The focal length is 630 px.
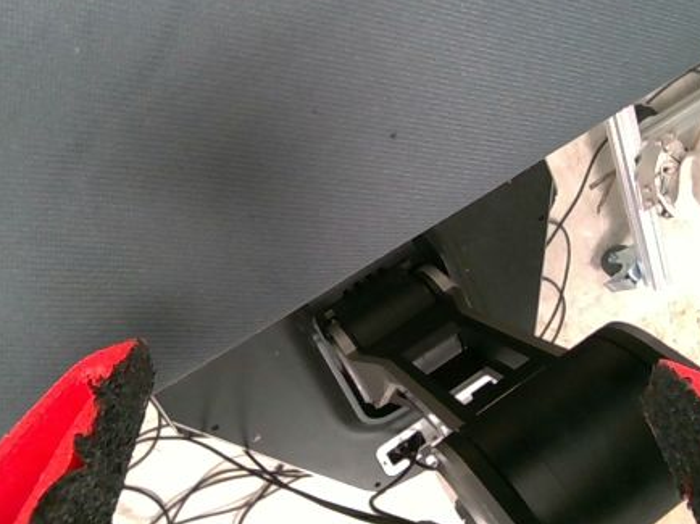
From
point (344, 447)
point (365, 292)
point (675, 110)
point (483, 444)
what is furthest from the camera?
point (675, 110)

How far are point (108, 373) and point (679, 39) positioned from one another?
0.161 m

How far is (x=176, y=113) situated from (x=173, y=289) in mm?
37

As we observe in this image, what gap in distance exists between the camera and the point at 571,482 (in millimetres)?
409

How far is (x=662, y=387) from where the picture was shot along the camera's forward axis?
94mm

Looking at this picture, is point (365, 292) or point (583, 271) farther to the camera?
point (583, 271)

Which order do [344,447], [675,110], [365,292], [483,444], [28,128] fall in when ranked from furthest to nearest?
1. [675,110]
2. [344,447]
3. [365,292]
4. [483,444]
5. [28,128]

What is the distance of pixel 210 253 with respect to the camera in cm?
13.5

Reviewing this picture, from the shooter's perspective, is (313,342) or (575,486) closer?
(575,486)

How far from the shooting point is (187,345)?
140mm

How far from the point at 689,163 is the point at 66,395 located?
1.241 meters

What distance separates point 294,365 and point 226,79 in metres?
0.729

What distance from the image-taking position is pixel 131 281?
0.131 meters

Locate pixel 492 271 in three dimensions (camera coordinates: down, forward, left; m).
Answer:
(0.012, 0.858, -0.193)

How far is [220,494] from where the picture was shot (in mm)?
1178

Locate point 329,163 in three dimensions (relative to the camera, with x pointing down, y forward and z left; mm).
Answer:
(-22, 139, 5)

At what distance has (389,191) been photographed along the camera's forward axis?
0.481ft

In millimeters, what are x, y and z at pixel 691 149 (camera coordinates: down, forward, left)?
(-215, 1179, -647)

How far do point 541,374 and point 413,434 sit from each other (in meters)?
0.464

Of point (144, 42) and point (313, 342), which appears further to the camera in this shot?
point (313, 342)

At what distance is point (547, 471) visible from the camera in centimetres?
41.4

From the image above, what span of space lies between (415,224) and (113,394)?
87 mm

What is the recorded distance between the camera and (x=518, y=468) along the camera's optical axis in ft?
1.377
